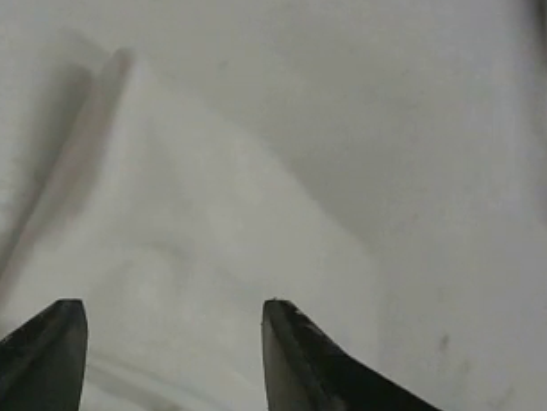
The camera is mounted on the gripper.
**Depth estimate for the spot at pixel <77, 277>, please.
[A] 101 mm
[B] 206 mm**
B

**Of the two, the spot at pixel <181, 59> and the spot at pixel <133, 115>, which is closest to the camera?
[A] the spot at pixel <181, 59>
[B] the spot at pixel <133, 115>**
B

**need distance the spot at pixel <435, 152> to the spot at pixel <311, 218>
[A] 47 mm
[B] 91 mm
[C] 176 mm**
C

**what's the real distance the spot at pixel <231, 363> to the spot at pixel <279, 231>
[A] 91 mm
[B] 57 mm**
B

**So how far away from us is the spot at pixel <435, 152> in this picture?
[A] 442 mm
[B] 964 mm**
A

**So how far away from us is the spot at pixel <231, 363> in this picture?
[A] 465 mm
[B] 1695 mm
[C] 244 mm
[D] 888 mm**
C

**Looking at this photo, what's the depth of the spot at pixel <279, 231>?
[A] 1036 mm
[B] 532 mm
[C] 273 mm
[D] 2018 mm**
C

**depth of the spot at pixel <311, 218>
[A] 150 mm
[B] 291 mm**
B

